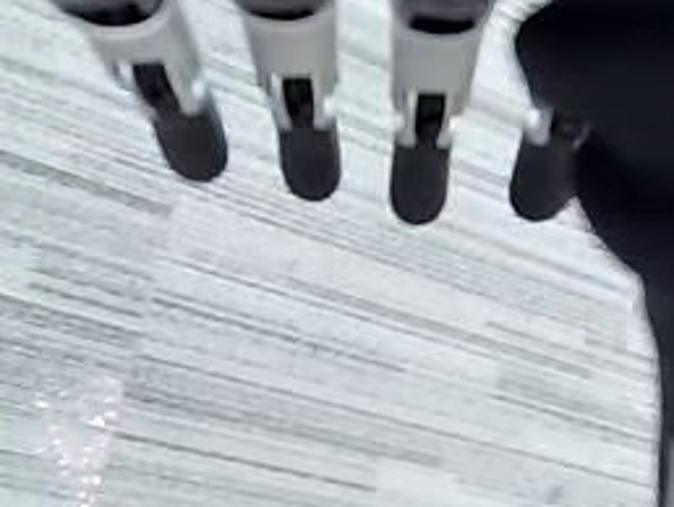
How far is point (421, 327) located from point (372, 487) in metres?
0.149

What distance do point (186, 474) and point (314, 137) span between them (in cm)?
47.7

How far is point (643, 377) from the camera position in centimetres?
76.8

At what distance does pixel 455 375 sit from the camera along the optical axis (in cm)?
69.9

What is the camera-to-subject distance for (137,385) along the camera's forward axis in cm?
60.8

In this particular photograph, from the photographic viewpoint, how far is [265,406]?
63.6cm

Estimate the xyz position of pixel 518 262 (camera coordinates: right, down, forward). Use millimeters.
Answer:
(175, 10, 753)

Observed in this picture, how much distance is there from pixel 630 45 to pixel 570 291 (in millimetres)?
747

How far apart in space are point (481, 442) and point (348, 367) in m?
0.142

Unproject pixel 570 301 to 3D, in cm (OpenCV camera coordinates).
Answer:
(23.1, 4.8, 76.2)

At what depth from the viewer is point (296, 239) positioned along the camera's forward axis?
2.247 feet

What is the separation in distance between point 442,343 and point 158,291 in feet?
0.823

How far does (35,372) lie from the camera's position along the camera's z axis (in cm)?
58.7

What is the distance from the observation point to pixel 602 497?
0.714 m

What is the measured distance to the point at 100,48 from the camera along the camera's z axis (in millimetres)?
115

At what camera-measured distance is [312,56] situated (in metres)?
0.139

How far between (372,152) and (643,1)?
685 millimetres

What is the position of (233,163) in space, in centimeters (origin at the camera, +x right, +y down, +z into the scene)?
(-8.5, -7.3, 68.3)
